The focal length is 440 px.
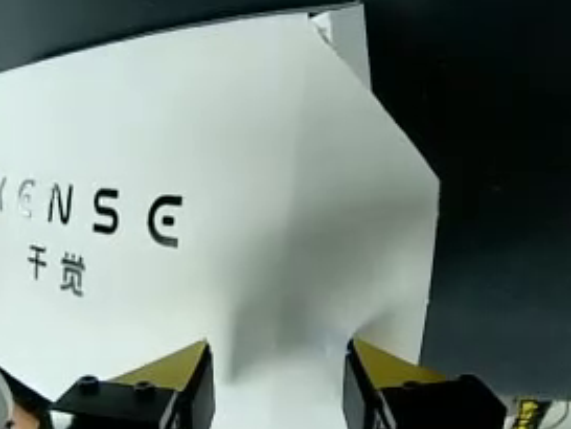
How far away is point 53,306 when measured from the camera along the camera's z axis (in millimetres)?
152

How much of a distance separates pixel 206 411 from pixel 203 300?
0.036m

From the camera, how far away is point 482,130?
141 millimetres

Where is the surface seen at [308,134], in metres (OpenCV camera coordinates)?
(0.006, -0.022, 0.119)

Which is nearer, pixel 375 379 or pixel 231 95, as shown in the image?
pixel 375 379

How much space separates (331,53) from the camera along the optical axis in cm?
11.7

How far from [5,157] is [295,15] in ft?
0.465

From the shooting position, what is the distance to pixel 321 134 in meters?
0.119

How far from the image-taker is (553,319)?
16.2 centimetres

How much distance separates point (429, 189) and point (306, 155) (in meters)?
0.036

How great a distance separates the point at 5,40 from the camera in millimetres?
223

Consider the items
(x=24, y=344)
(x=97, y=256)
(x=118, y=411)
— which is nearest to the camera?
(x=118, y=411)

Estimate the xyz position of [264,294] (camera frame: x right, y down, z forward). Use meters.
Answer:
(-0.006, 0.022, 0.123)

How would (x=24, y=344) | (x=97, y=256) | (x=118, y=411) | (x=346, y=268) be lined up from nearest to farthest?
1. (x=118, y=411)
2. (x=346, y=268)
3. (x=97, y=256)
4. (x=24, y=344)

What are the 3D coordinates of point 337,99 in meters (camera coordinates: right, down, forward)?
(0.014, -0.031, 0.118)

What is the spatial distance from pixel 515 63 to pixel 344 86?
6.2 cm

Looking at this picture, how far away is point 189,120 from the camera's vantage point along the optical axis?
131 mm

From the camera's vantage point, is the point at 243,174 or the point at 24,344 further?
the point at 24,344

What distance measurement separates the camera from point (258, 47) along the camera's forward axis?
0.122 meters

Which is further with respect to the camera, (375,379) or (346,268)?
(346,268)

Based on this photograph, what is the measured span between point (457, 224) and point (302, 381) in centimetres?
8.6

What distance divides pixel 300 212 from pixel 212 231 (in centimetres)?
2.7

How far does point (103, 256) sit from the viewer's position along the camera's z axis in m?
0.141
